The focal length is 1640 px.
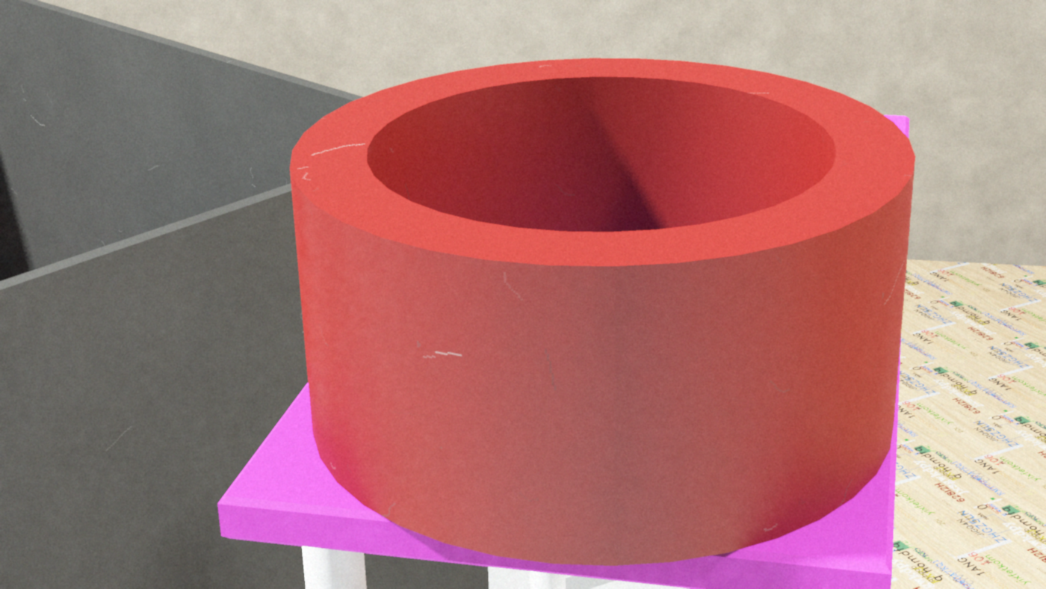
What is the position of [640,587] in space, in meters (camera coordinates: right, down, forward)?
(0.053, 0.131, 0.731)

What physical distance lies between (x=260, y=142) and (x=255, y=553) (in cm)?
20.0

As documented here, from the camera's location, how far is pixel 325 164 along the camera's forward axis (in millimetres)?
261

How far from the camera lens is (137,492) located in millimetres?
560

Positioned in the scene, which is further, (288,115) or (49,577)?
(288,115)

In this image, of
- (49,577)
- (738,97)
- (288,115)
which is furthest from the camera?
(288,115)

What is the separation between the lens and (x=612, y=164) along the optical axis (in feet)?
1.011

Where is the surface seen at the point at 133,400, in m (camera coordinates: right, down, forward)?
(-0.130, 0.035, 0.548)

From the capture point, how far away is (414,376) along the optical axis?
0.238 m

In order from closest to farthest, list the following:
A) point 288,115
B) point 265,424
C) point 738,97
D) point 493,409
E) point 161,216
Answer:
point 493,409 → point 738,97 → point 265,424 → point 288,115 → point 161,216

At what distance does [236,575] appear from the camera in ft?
1.983

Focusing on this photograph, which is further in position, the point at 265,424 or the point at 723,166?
the point at 265,424

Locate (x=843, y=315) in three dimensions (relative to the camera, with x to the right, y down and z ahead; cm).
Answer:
(4.7, 0.3, 23.9)

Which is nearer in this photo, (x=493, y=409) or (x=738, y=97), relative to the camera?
(x=493, y=409)

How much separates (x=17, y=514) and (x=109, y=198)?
1.089 ft

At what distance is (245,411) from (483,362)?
0.368 m

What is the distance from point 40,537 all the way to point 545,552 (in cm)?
33.8

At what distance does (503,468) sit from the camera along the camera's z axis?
237 mm

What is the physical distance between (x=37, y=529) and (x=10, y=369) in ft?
0.192

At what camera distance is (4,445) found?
1.693 ft

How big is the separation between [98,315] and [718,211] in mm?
284

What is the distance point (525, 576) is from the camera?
74.0 cm

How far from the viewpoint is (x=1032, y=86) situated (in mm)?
2857
